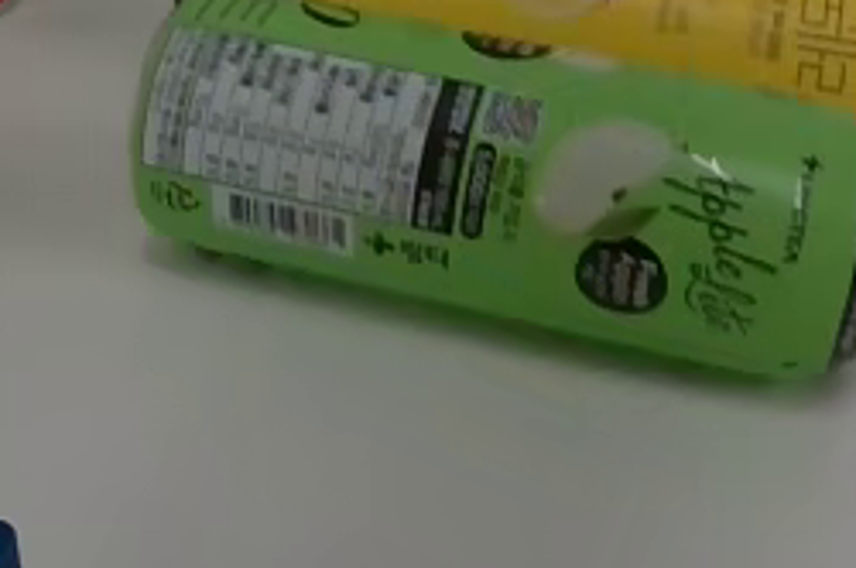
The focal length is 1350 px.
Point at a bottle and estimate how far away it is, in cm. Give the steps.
Pixel: (583, 196)
Opposite edges: (572, 329), (628, 65)
Apparent size = sqrt((628 - 572)^2 + (329 - 65)^2) = 270 px
Real size ≈ 5.9 cm
Distance = focal length * real size / apparent size = 1350 * 5.9 / 270 = 29.5 cm
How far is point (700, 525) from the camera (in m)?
0.264
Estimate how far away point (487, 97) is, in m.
0.289
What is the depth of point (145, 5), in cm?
46.4
